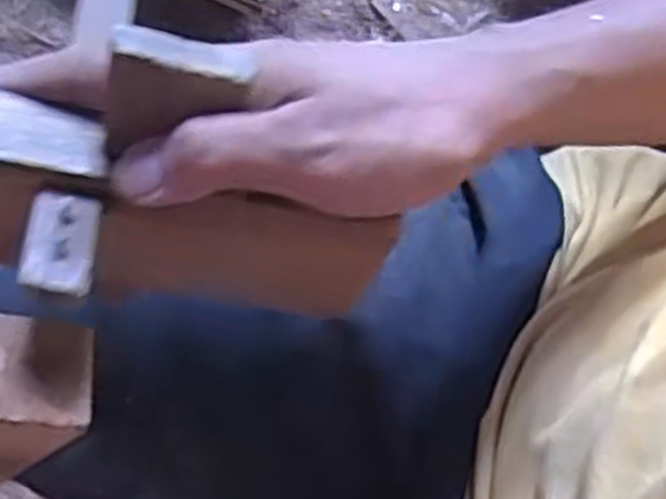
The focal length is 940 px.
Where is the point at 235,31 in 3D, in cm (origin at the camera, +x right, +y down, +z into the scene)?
(-8.8, -19.5, 82.1)

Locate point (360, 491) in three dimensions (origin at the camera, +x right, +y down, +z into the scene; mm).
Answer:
(11, 110, 445)

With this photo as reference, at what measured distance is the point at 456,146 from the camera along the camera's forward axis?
11.68 inches

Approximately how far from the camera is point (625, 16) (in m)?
0.33

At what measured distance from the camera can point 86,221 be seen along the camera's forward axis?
11.54 inches

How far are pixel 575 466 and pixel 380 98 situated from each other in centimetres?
15.7

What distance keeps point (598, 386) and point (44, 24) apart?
611 millimetres

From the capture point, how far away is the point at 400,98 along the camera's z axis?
0.29 m

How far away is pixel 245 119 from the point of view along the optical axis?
27.6 cm

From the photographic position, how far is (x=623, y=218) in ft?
1.52

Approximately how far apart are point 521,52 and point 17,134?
166mm

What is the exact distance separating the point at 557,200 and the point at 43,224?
0.844 feet

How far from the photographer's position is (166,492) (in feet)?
1.51

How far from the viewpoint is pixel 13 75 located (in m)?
0.30

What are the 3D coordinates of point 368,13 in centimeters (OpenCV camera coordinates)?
(3.0, -21.1, 83.0)

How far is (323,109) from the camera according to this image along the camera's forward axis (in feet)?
0.92
